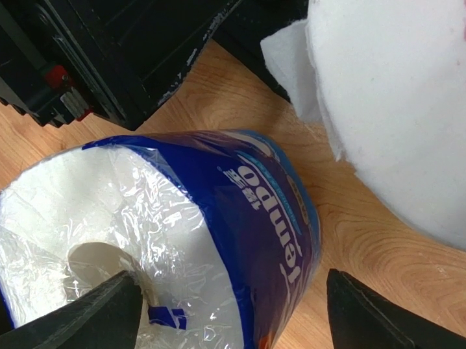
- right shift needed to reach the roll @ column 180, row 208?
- no
